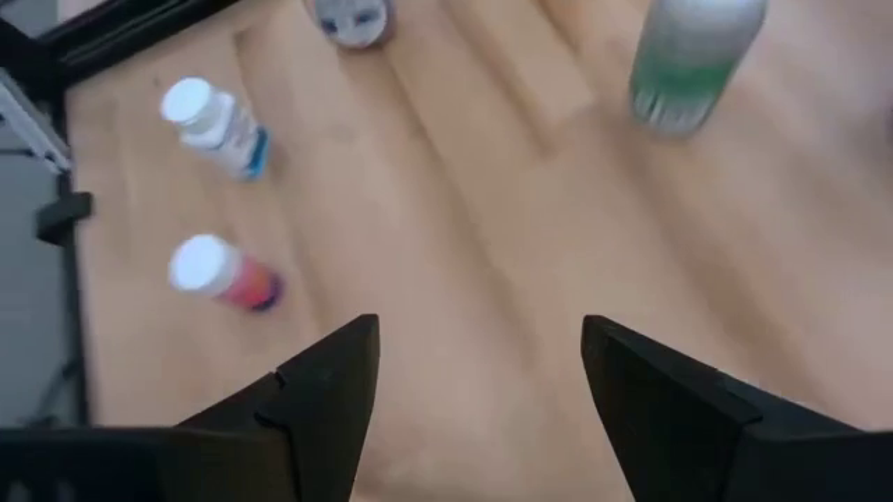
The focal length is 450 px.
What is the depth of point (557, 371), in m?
0.298
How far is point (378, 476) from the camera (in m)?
0.297
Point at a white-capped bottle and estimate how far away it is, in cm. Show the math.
Position in the image: (221, 131)
Opposite edges: (200, 152), (235, 99)
Size in the image = sqrt((235 - 200)^2 + (152 - 99)^2) = 64 px
True size: about 5.0 cm
Distance = focal length * true size / size in the image = 450 * 5.0 / 64 = 35.2 cm
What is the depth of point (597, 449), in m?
0.278
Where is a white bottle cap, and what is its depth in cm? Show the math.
Position in the image: (190, 103)
Opposite edges: (168, 91), (218, 116)
Size in the image = sqrt((218 - 168)^2 + (116 - 91)^2) = 56 px
True size: about 4.1 cm
Distance = focal length * true size / size in the image = 450 * 4.1 / 56 = 32.9 cm
